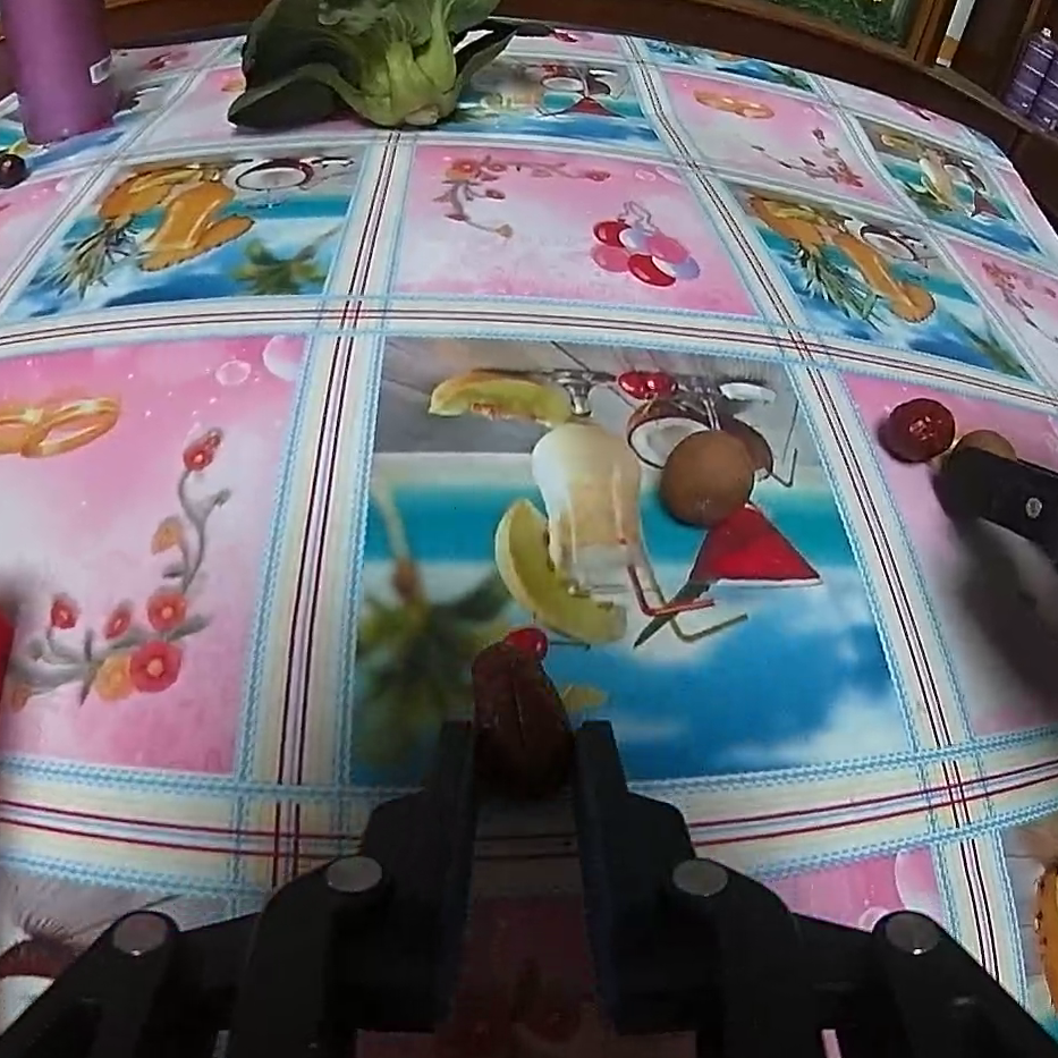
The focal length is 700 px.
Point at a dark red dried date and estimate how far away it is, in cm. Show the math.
Position in the image: (517, 730)
Opposite edges: (475, 720), (566, 708)
Size in pixels = √((566 − 475)² + (720 − 708)²) = 92 px
Actual size ≈ 1.6 cm
Depth = focal length × actual size ÷ size in pixels = 700 × 1.6 ÷ 92 = 12.2 cm
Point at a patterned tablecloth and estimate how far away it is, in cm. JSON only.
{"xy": [164, 527], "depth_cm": 14.8}
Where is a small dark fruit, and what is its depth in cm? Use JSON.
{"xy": [8, 168], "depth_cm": 23.7}
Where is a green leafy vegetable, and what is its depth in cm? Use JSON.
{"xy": [380, 39], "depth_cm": 23.4}
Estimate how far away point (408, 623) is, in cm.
14.3
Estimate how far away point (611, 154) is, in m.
0.285
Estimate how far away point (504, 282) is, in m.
0.211
